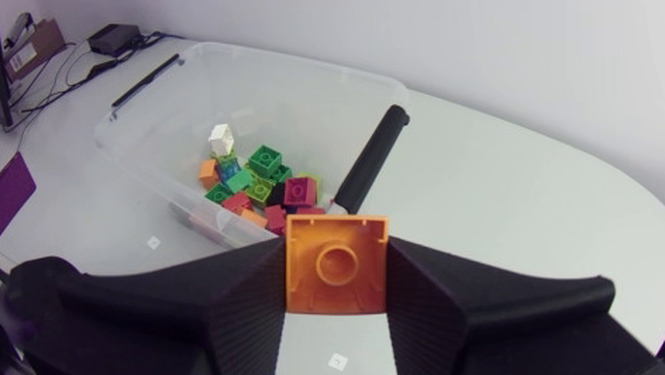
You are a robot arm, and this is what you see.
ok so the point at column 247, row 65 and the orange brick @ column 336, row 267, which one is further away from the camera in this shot the point at column 247, row 65
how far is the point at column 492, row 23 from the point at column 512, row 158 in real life 0.215 metres
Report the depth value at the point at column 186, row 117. 0.377 metres
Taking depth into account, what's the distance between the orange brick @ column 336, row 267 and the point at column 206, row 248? 0.329 metres
